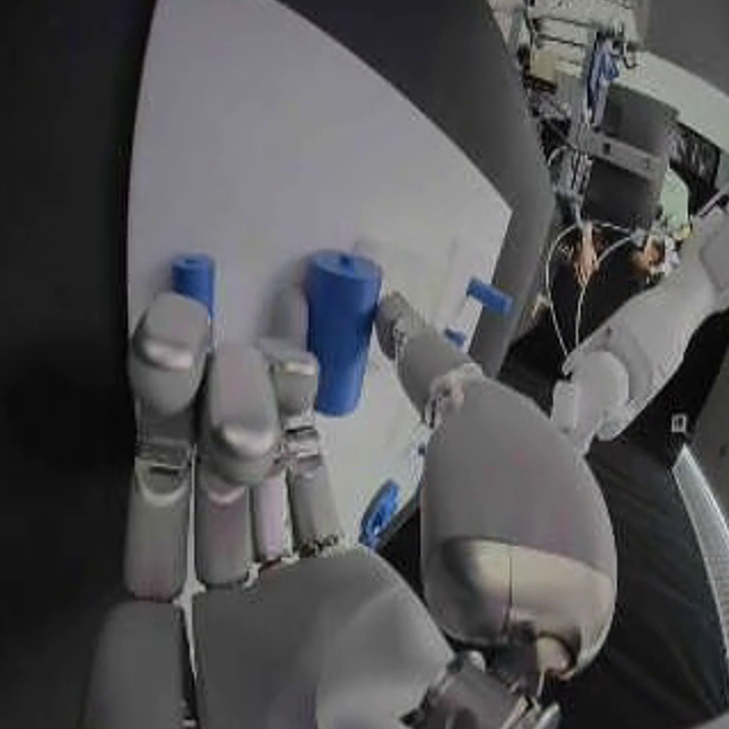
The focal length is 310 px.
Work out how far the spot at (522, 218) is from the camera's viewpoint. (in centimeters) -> 39.9 centimeters
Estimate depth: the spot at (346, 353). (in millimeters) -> 146 millimeters
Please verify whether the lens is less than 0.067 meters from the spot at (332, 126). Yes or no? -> no
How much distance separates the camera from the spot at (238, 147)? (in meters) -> 0.096 meters
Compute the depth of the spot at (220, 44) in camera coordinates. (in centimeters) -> 7.4 centimeters
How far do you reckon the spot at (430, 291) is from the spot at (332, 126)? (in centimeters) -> 14.2 centimeters
